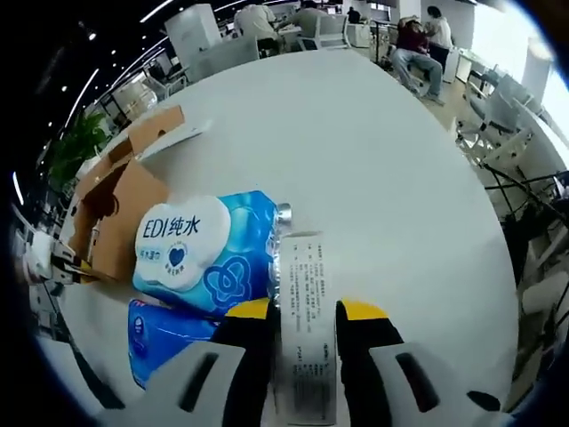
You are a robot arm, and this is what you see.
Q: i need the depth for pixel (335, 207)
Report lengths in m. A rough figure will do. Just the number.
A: 0.17
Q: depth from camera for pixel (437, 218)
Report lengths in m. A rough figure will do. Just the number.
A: 0.15
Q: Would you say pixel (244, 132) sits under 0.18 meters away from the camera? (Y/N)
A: N
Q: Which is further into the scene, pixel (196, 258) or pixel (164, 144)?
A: pixel (164, 144)
